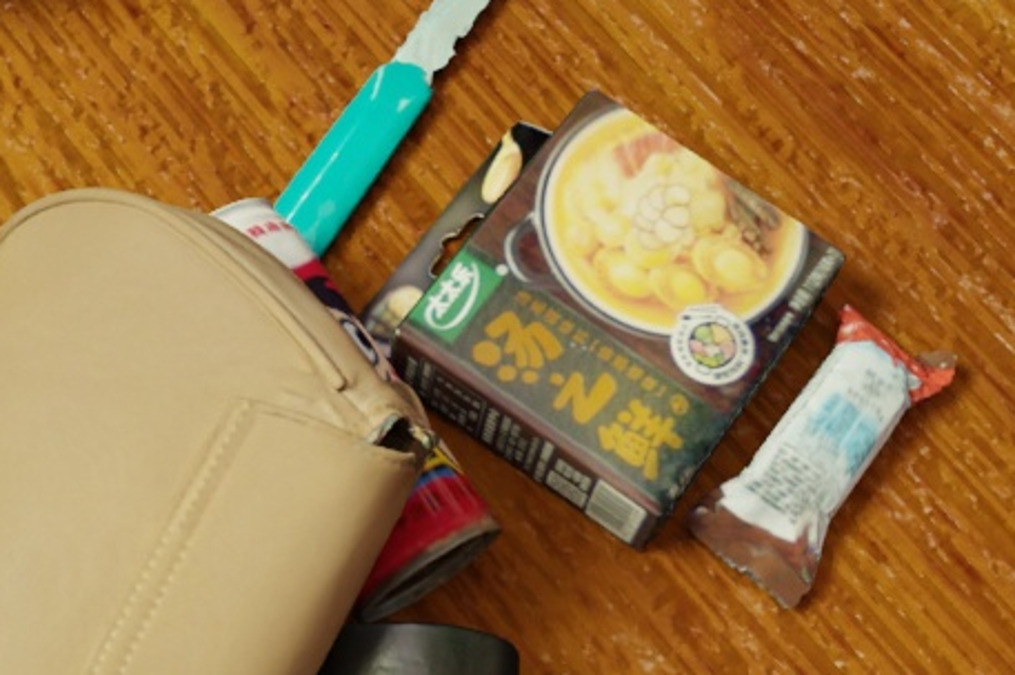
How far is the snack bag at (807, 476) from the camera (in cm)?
65.8
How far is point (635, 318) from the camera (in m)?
0.647
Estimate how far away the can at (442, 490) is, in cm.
64.9
